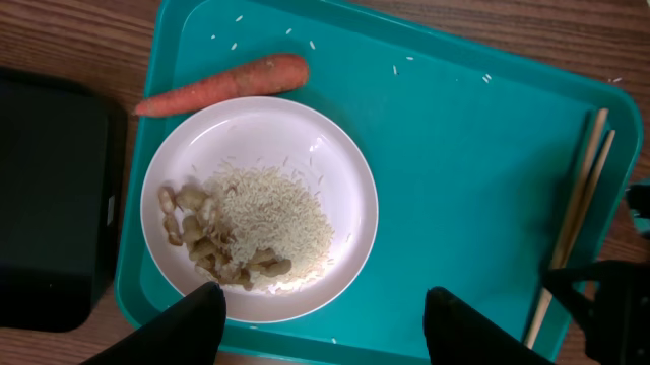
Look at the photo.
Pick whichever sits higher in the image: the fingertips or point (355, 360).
The fingertips are higher in the image.

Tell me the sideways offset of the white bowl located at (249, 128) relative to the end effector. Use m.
About 0.060 m left.

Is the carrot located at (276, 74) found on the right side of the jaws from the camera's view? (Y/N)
N

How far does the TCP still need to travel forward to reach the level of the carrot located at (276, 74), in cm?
17.5 cm or so.

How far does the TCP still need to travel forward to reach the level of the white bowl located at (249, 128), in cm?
Roughly 18.1 cm.

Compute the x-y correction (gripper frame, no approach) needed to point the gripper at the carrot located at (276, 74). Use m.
It's 0.035 m left and 0.039 m up.

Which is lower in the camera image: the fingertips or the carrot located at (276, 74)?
In the camera image, the fingertips appear lower than the carrot located at (276, 74).

